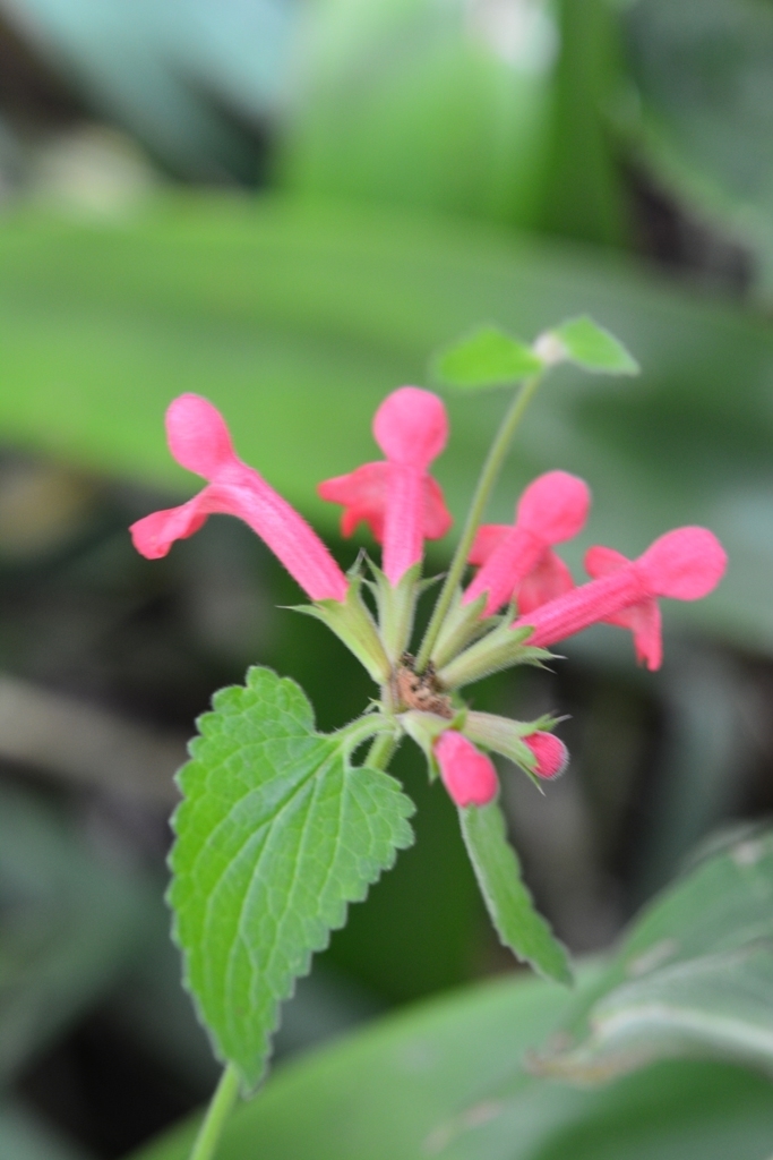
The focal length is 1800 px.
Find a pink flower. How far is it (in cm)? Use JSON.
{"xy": [234, 499], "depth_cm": 13.7}
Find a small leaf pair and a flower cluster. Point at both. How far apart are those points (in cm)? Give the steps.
Small leaf pair: at (532, 359), depth: about 16.2 cm
Flower cluster: at (474, 610), depth: about 13.1 cm
Gap across the image: about 2.3 cm
Depth gap = 16.2 - 13.1 = 3.1 cm
Distance = sqrt(gap across the image^2 + depth gap^2) = sqrt(2.3^2 + 3.1^2) = 3.9 cm
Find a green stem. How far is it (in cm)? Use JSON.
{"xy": [477, 513], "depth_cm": 13.4}
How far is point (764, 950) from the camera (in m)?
0.160
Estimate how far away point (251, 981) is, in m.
0.123
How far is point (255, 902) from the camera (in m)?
0.125
